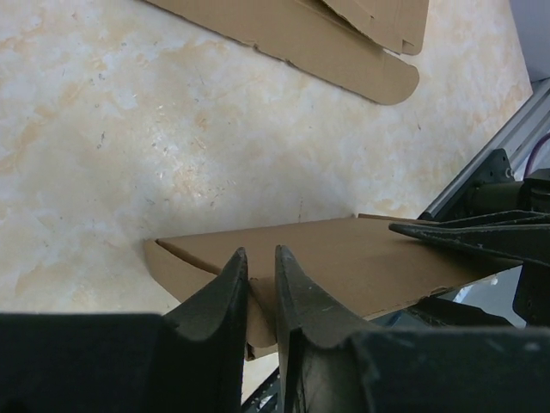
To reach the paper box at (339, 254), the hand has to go right.
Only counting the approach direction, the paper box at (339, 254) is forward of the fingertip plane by 3 centimeters.
